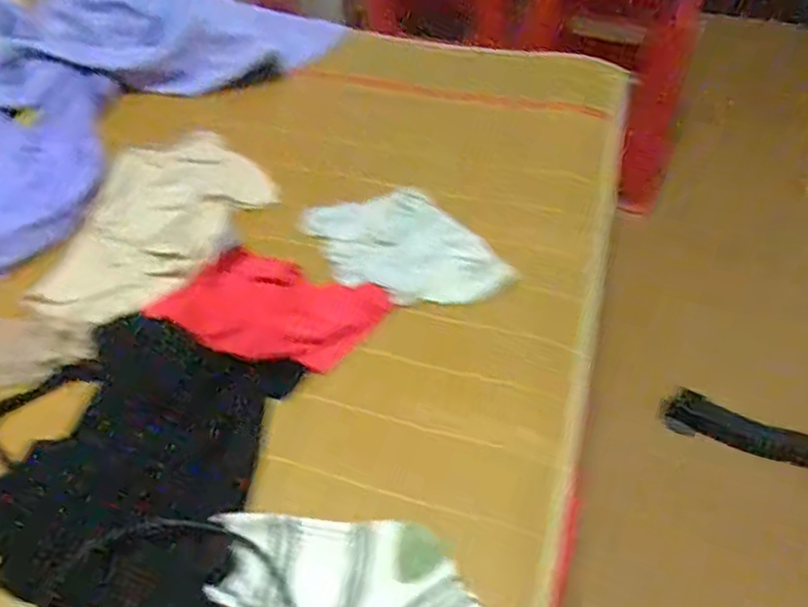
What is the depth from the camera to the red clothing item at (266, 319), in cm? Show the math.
Edge pixels: (142, 314), (392, 304)
True size across the view ≈ 24.6 cm
Size in pixels = √((392 − 142)² + (314 − 304)²) = 250 px
Focal length ≈ 650 px
Distance = focal length × true size ÷ size in pixels = 650 × 24.6 ÷ 250 = 64.0 cm
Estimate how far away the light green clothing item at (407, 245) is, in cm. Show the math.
Edge pixels: (300, 219), (515, 276)
True size across the view ≈ 24.3 cm
Size in pixels = √((515 − 300)² + (276 − 219)²) = 222 px
Distance = focal length × true size ÷ size in pixels = 650 × 24.3 ÷ 222 = 71.1 cm
